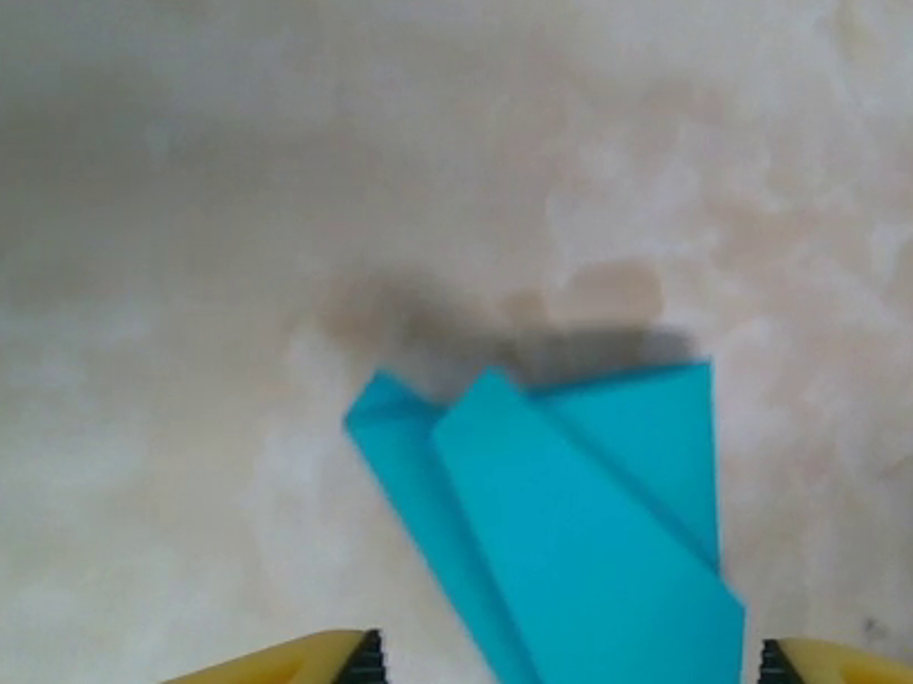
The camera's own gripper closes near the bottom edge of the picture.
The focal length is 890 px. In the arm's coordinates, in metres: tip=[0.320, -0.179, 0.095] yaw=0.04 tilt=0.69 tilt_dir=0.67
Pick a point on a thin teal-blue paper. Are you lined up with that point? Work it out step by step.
Thin teal-blue paper: at (559, 505)
Going straight down, the gripper lands at: (323, 514)
Error right in the image ≈ 0.038 m
Error up in the image ≈ 0.001 m
Image right, in the arm's axes = (cos(yaw), sin(yaw)) = (cos(0.04), sin(0.04)) = (0.999, 0.040)
Image up, in the arm's axes = (-sin(yaw), cos(yaw)) = (-0.040, 0.999)
Move = error right × image right + error up × image up = 0.038 × (0.999, 0.040) + 0.001 × (-0.040, 0.999) = (0.038, 0.003) m
Goal = tip + move = (0.320, -0.179) + (0.038, 0.003) = (0.358, -0.176) m
Length of the move = √(0.038² + 0.003²) = 0.038 m
Lined up (within 0.02 m)? 0.038 ≥ 0.02, so no
